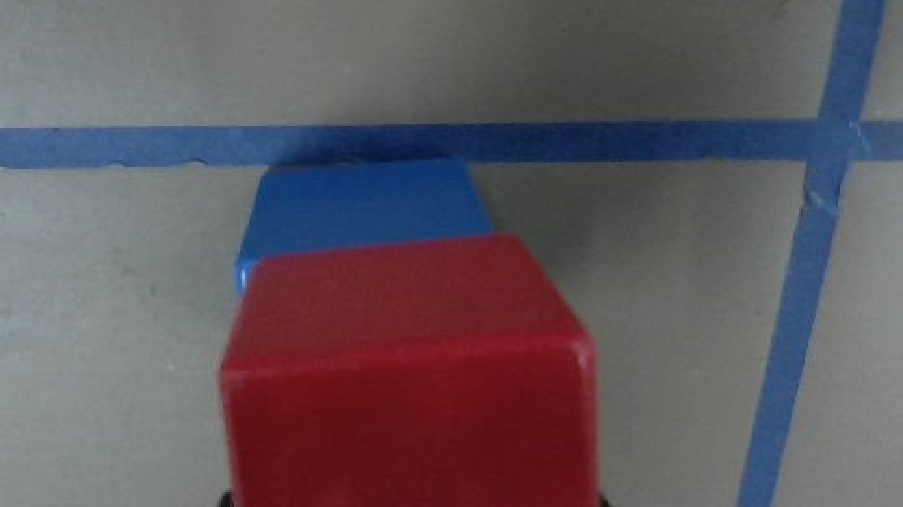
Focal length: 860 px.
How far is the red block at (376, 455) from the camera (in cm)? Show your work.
Actual size ~ 5.1 cm
Opposite edges: (232, 468), (595, 437)
Size in the image = sqrt((595 - 232)**2 + (468 - 437)**2) = 364 px
Distance = focal length * actual size / size in the image = 860 * 5.1 / 364 = 12.0 cm
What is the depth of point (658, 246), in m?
0.214
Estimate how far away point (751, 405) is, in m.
0.233
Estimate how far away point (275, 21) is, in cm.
19.2
